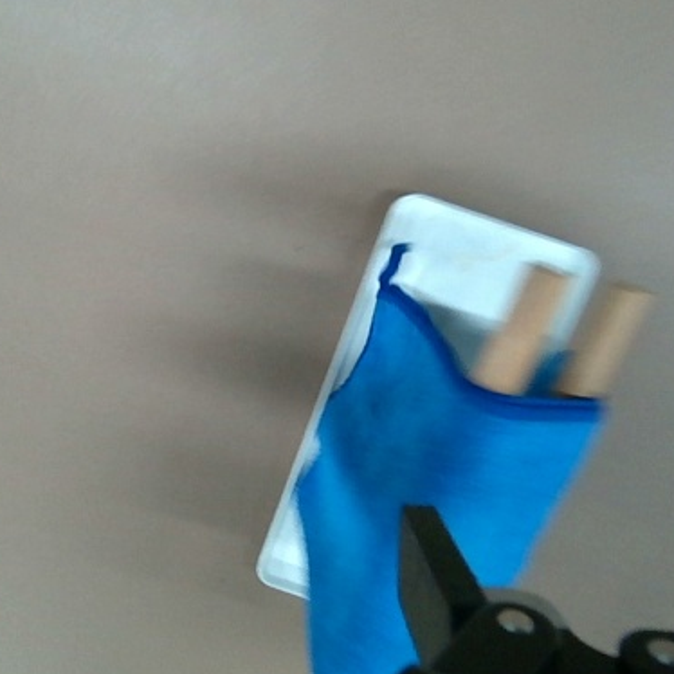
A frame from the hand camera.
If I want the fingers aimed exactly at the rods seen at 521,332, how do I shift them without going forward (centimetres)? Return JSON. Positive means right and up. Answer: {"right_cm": 10.7, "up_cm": 3.9}
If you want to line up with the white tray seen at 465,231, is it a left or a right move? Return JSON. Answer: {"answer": "right"}
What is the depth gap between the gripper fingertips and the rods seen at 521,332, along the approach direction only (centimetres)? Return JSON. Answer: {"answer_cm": 7.6}
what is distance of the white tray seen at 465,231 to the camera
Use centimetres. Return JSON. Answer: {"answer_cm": 36.2}
